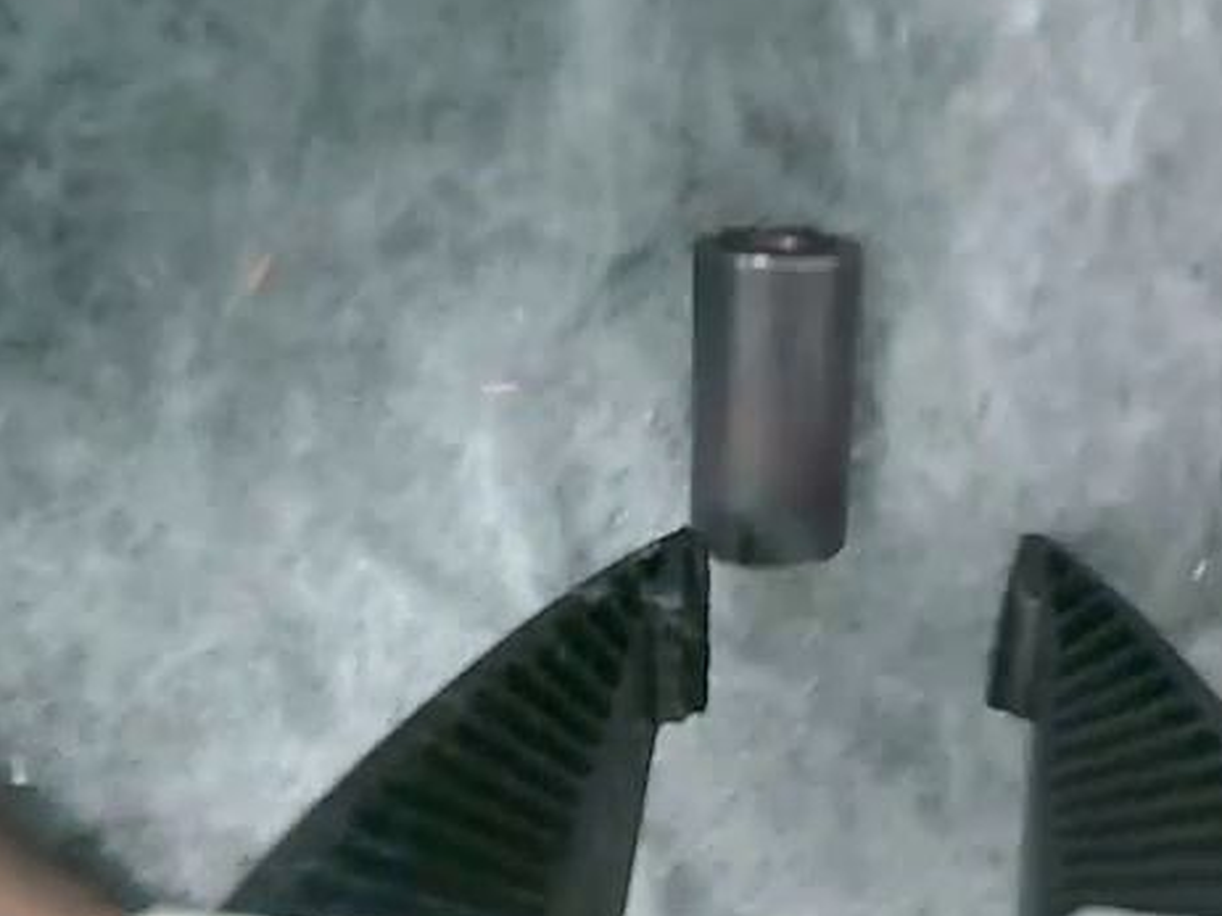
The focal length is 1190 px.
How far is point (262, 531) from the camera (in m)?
0.141
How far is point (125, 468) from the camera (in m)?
0.137
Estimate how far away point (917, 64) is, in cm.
14.1
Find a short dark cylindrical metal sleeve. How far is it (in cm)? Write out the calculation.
Pixel: (777, 394)
Opposite edges: (777, 228), (777, 563)
Apparent size = 563 - 228 = 335 px
Actual size ≈ 3.9 cm
Distance from the camera = focal length · actual size / apparent size = 1190 · 3.9 / 335 = 13.9 cm
